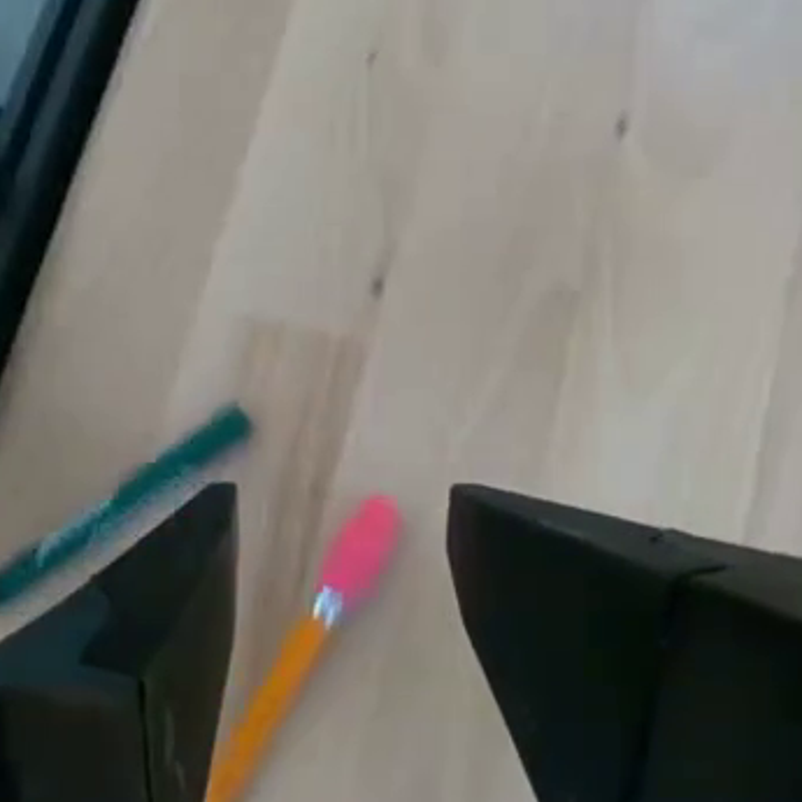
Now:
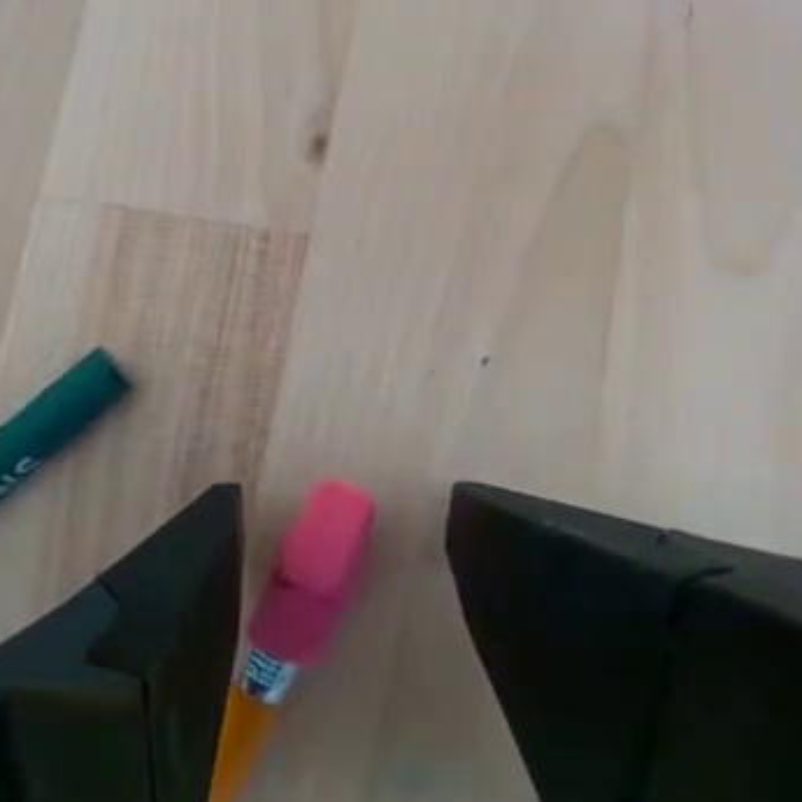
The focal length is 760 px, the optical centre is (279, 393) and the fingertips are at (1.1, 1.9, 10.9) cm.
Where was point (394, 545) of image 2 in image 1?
[412, 543]
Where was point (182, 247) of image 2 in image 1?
[288, 345]
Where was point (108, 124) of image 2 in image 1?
[248, 270]
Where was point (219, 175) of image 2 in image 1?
[314, 299]
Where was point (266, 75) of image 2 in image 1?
[348, 243]
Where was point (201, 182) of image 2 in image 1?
[301, 303]
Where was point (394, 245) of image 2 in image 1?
[419, 350]
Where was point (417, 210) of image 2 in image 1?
[434, 331]
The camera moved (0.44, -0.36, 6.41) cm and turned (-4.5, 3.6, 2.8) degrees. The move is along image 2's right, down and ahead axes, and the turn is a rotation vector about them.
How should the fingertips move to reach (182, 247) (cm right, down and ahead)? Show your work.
Match in image 1: (288, 345)
Lens distortion: small
Corrected for the turn = (288, 345) rotated by (4.5, -3.6, -2.8) degrees = (236, 285)
Shift in x = 236 − 182 = 54 px
Pixels from centre = 236 − 279 = -43 px
Depth = (focal length × move right − pixels from centre × move ahead) / shift = (760 × 0.44 − (-43) × 6.41) / 54 = (334.4 − (-275.63)) / 54 = 610.03 / 54 = 11.3 cm
Right of the camera = (x − centre x) × depth / focal length = (182 − 279) × 11.3 / 760 = -1.4 cm
Down from the camera = (y − centre y) × depth / focal length = (247 − 393) × 11.3 / 760 = -2.2 cm
From the fingertips = (right, down, depth) − fingertips = (-1.4, -2.2, 11.3) − (1.1, 1.9, 10.9) = (-2.5, -4.1, 0.4) cm
Is that point where the fingertips would close? no
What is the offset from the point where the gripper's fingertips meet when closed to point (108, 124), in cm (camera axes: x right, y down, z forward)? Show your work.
Match in image 1: (248, 270)
Lens distortion: small
Corrected for the turn = (248, 270) rotated by (4.5, -3.6, -2.8) degrees = (192, 210)
Shift in y = 210 − 124 = 86 px
Pixels from centre = 210 − 393 = -183 px
Depth = (focal length × move down − pixels from centre × move ahead) / shift = (760 × (-0.36) − (-183) × 6.41) / 86 = (-273.6 − (-1173.03)) / 86 = 899.43 / 86 = 10.5 cm
Right of the camera = (x − centre x) × depth / focal length = (108 − 279) × 10.5 / 760 = -2.4 cm
Down from the camera = (y − centre y) × depth / focal length = (124 − 393) × 10.5 / 760 = -3.7 cm
From the fingertips = (right, down, depth) − fingertips = (-2.4, -3.7, 10.5) − (1.1, 1.9, 10.9) = (-3.5, -5.6, -0.4) cm
Is that point where the fingertips would close? no
